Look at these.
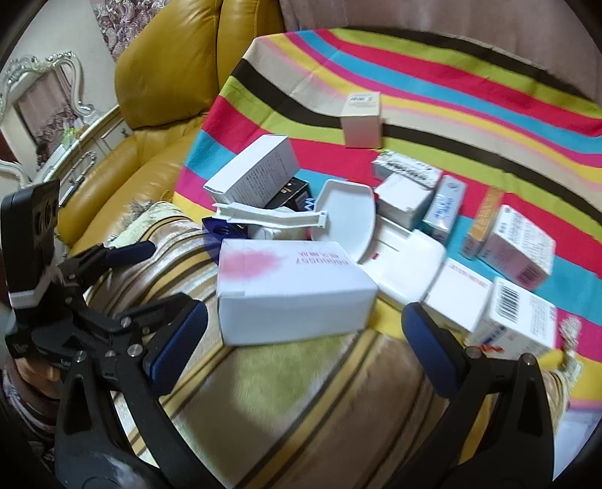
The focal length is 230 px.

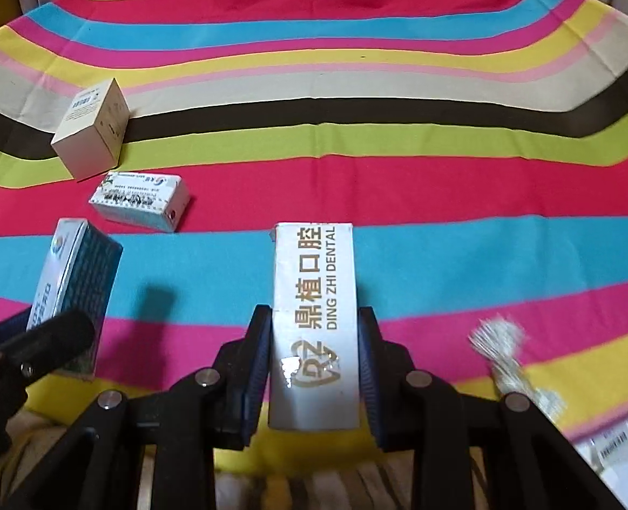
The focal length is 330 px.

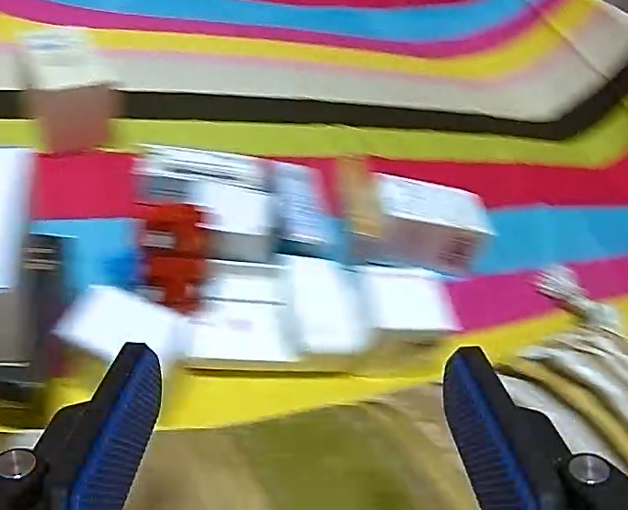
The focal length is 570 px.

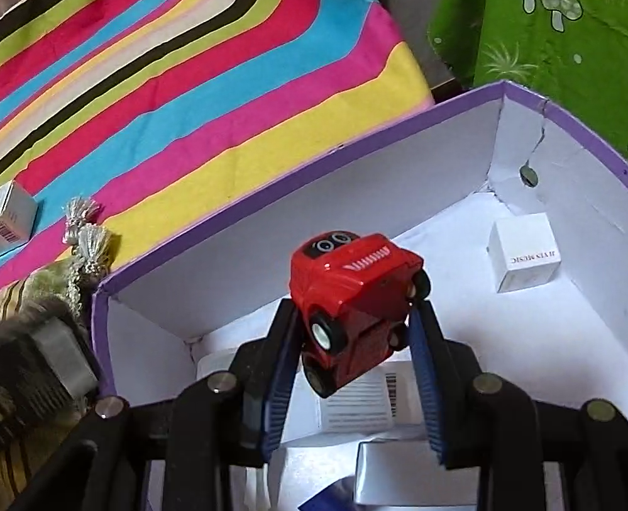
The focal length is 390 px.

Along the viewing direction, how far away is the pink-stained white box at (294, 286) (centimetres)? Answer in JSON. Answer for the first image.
{"value_cm": 10.9}

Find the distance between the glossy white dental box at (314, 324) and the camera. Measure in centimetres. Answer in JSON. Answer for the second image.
{"value_cm": 10.9}

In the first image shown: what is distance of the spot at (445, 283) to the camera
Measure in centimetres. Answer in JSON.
{"value_cm": 12.7}

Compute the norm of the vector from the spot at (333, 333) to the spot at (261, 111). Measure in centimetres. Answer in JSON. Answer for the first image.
{"value_cm": 37.3}

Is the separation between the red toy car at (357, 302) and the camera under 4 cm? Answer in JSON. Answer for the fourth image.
{"value": false}

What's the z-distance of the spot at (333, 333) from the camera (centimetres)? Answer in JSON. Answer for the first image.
{"value_cm": 12.0}

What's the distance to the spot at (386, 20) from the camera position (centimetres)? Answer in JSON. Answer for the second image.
{"value_cm": 39.7}

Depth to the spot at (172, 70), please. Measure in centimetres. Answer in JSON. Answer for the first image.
{"value_cm": 38.9}

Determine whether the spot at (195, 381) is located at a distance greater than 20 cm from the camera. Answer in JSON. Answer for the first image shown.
{"value": false}

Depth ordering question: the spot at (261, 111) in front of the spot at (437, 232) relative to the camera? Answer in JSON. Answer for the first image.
{"value": false}

